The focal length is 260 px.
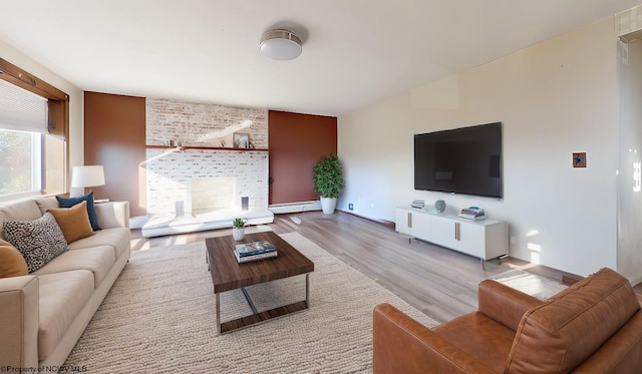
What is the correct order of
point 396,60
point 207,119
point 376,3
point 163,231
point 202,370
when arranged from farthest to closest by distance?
point 207,119 > point 163,231 > point 396,60 > point 376,3 > point 202,370

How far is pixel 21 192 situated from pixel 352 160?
5.78 metres

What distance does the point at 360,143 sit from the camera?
6332 millimetres

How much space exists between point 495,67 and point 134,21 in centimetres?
423

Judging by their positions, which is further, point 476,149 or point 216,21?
point 476,149

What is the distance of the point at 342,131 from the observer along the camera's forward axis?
7.06 metres

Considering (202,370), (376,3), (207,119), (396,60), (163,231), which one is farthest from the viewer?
(207,119)

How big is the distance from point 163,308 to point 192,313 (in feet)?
1.00

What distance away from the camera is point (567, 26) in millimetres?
2693

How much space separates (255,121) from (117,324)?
4.93 metres

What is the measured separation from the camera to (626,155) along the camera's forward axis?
2.61 meters

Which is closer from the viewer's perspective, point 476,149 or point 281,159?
point 476,149

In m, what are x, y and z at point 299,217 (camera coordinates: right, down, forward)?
(-0.52, 0.72, 6.25)

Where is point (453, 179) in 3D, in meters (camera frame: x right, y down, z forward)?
(2.04, -0.11, 4.00)

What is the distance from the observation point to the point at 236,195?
607cm

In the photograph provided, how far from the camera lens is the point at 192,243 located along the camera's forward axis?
13.6ft

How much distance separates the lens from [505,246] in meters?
3.36

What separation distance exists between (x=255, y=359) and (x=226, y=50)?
3199 millimetres

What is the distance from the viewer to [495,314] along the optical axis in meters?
1.38

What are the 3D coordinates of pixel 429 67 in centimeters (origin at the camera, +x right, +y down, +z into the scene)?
(156, -171, 372)

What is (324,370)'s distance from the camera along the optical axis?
1596mm

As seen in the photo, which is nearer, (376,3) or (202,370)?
(202,370)

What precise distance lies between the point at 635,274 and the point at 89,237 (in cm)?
577
